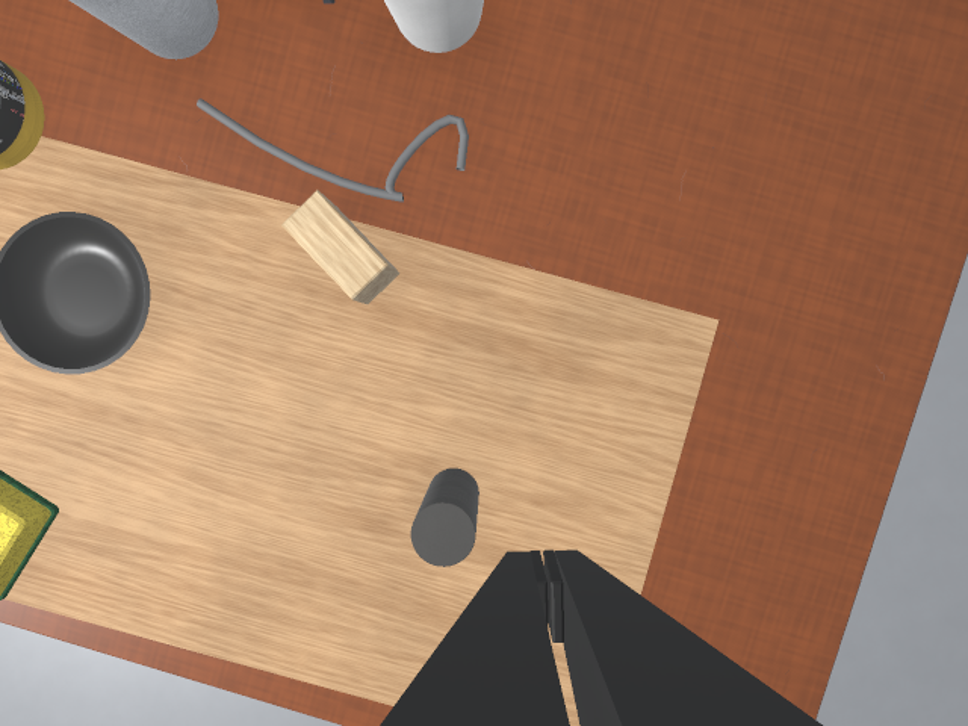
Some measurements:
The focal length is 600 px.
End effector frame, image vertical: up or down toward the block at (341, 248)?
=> Up
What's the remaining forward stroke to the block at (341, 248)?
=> 183 millimetres
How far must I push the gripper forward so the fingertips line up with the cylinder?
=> 144 millimetres
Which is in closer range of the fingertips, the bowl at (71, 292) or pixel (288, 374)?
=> Pixel (288, 374)
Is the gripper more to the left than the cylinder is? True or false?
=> False
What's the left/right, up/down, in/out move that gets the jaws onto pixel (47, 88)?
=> 276 millimetres left / 203 millimetres up / 226 millimetres forward
